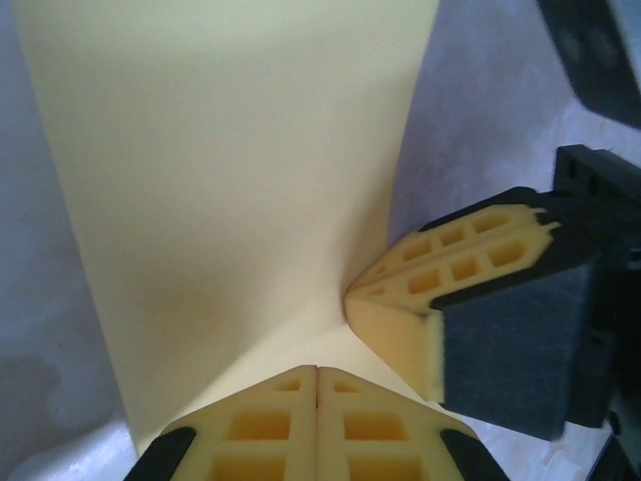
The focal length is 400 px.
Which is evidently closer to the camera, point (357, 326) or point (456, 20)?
point (357, 326)

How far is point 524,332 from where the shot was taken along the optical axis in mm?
95

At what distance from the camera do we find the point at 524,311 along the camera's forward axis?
0.303 feet

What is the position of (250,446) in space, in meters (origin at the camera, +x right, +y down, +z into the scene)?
(-0.010, 0.031, 0.060)

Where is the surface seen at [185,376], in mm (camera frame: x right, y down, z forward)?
(-34, 35, 103)

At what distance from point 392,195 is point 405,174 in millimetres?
10

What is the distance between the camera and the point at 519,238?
10.4 centimetres

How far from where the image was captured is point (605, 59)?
98 mm

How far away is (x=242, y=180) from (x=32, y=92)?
4.9 cm

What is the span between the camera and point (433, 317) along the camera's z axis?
0.098 meters

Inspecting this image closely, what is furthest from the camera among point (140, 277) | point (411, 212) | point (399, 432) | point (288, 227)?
point (411, 212)

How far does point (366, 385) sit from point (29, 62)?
0.094m

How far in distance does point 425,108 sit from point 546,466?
0.248m

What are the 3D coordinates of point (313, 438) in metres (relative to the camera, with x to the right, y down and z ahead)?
(0.000, 0.031, 0.063)

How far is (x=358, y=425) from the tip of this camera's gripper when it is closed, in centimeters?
2.2

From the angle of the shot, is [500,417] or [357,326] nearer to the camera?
[500,417]

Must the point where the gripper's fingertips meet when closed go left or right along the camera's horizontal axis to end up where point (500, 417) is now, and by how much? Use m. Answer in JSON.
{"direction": "right", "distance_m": 0.051}

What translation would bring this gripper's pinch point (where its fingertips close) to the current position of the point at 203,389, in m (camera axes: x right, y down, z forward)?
(-0.031, 0.005, 0.013)

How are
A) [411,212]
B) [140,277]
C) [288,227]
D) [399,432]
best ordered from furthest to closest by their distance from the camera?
[411,212] → [288,227] → [140,277] → [399,432]

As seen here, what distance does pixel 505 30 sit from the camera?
0.178 metres

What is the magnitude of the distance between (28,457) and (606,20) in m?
0.162

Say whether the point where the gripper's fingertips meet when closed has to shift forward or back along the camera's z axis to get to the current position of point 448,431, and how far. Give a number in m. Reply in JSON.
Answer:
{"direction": "back", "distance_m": 0.030}

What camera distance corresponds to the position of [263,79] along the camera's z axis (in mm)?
109

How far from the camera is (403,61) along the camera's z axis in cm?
14.1

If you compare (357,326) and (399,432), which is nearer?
(399,432)

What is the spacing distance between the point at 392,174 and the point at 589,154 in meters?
0.066

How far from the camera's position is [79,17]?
0.269 ft
